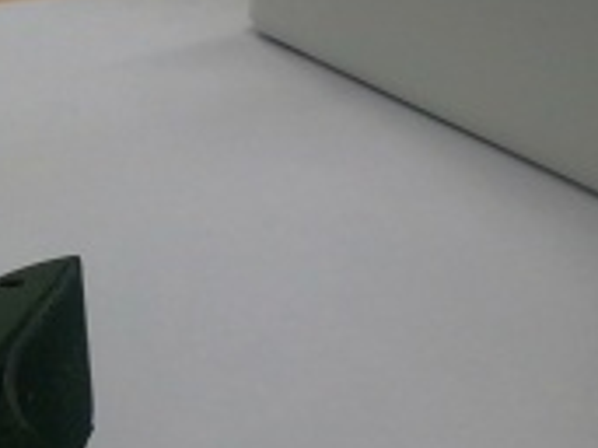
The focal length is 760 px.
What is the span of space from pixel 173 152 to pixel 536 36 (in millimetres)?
177

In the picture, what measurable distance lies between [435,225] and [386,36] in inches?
5.20

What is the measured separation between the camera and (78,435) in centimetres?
9.1

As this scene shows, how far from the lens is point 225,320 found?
0.251 meters

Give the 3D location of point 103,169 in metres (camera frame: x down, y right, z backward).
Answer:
(-0.022, -0.081, -0.316)

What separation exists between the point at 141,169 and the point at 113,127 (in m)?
0.038

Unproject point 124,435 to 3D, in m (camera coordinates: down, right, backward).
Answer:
(0.058, -0.048, -0.203)

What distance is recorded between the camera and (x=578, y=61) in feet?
1.177

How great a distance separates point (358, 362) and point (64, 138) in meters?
0.169

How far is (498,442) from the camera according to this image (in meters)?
0.228

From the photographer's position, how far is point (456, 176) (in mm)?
369

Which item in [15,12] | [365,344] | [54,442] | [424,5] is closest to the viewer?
[54,442]

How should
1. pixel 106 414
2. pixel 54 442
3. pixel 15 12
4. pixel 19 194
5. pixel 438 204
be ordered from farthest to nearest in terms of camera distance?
1. pixel 15 12
2. pixel 438 204
3. pixel 19 194
4. pixel 106 414
5. pixel 54 442

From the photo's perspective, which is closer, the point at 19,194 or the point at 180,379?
the point at 180,379

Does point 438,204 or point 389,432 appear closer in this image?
point 389,432

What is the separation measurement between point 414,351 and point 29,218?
0.147 meters

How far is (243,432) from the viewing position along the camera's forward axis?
0.696 ft

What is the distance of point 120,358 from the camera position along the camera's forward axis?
227mm

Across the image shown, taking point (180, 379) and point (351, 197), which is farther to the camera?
point (351, 197)

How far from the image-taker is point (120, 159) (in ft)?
1.068

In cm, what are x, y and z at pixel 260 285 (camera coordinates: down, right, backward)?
(2.2, -1.4, -27.1)

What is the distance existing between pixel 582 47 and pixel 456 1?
6.5 cm

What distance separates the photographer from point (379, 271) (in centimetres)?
29.3
